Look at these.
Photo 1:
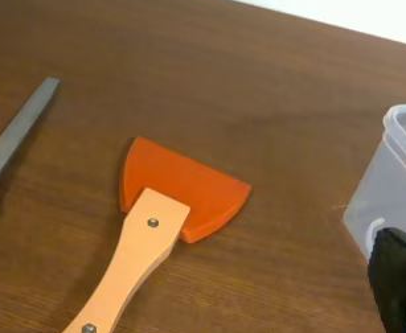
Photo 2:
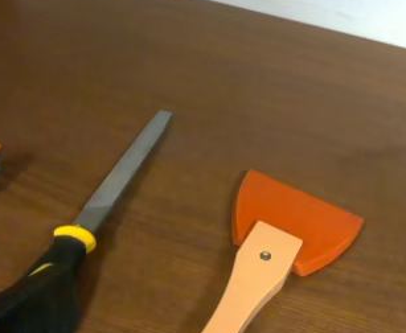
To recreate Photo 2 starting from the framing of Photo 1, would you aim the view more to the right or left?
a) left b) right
a)
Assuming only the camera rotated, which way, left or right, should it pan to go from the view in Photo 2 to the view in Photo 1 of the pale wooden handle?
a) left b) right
b)
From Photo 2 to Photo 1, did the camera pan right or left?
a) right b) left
a)
